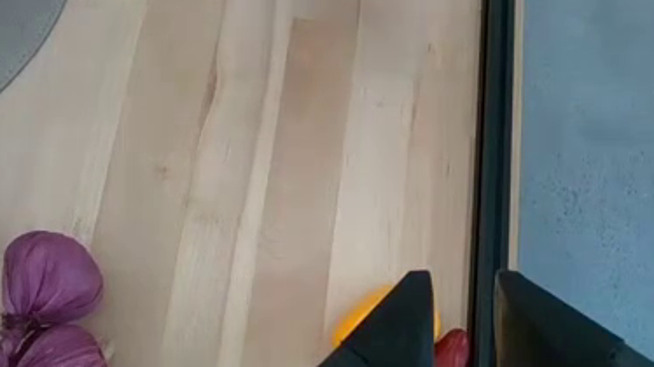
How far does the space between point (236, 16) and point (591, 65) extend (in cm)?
140.8

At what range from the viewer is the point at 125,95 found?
1.217 feet

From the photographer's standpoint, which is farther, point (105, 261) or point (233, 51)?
point (233, 51)

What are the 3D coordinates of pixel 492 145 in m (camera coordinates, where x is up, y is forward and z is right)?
(0.028, 0.407, 0.123)

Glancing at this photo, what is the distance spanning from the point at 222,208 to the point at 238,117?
63 millimetres

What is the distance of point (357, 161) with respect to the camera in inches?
15.38

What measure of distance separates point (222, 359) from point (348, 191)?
13.3cm

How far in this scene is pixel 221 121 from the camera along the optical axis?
0.379 m

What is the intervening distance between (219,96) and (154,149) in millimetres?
54

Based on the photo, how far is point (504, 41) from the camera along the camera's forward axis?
434 mm

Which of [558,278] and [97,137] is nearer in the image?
[97,137]

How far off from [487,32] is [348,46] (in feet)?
0.381

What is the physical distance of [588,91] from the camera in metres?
1.497

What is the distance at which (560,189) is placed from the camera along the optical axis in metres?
1.388

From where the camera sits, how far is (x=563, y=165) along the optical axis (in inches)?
55.58

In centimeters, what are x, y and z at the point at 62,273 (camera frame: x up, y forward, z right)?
(-4.5, 29.3, -13.0)

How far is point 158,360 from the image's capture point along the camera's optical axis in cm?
33.1

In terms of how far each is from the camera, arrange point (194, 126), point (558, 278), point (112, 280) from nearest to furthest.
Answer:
point (112, 280)
point (194, 126)
point (558, 278)

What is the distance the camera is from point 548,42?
1512mm

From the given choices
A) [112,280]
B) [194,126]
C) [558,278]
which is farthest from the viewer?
[558,278]

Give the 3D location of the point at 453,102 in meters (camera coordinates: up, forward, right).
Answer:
(0.062, 0.421, 0.097)

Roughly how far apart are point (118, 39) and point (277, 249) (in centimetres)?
16.8

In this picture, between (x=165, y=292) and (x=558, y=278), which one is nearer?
(x=165, y=292)
